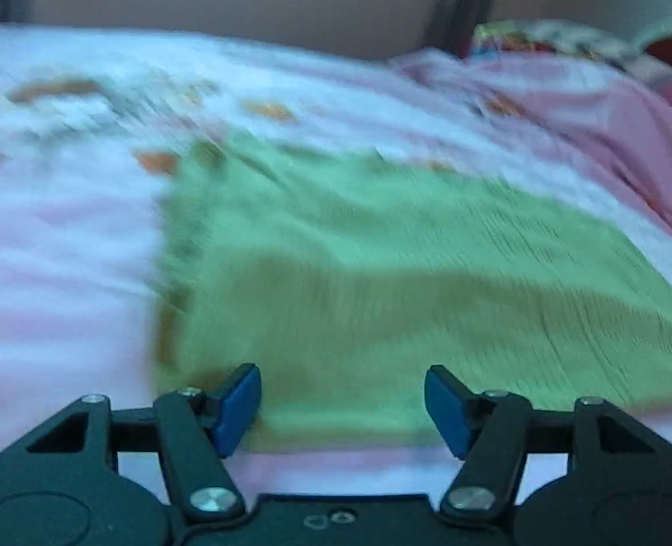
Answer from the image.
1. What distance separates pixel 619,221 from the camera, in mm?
473
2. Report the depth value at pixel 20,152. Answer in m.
0.248
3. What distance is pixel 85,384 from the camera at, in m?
0.133
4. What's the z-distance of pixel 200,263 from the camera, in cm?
19.7
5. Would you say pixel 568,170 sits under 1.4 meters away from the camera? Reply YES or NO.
YES.
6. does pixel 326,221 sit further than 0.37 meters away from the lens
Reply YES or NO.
NO.
